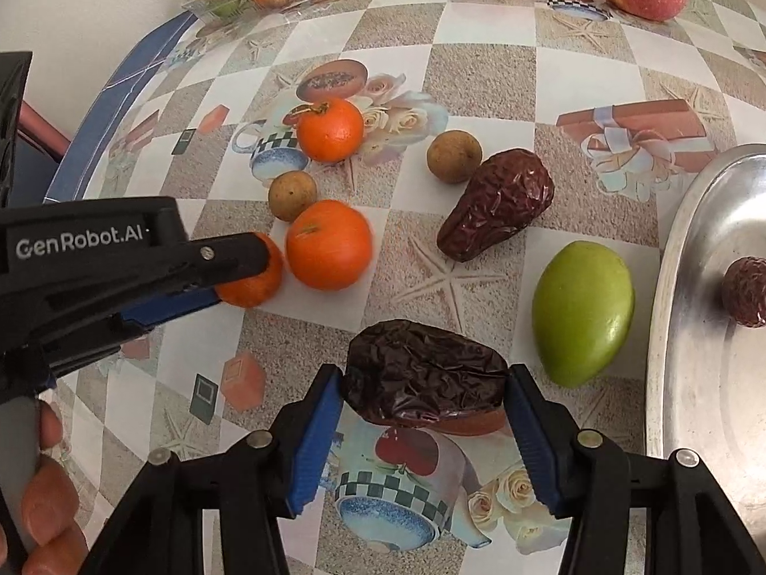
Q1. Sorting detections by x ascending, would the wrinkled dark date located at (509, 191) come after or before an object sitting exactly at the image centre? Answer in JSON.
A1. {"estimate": "after"}

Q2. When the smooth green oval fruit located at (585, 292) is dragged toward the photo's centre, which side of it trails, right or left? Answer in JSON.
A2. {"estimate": "right"}

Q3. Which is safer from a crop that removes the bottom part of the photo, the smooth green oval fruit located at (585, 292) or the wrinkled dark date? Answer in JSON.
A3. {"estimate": "the wrinkled dark date"}

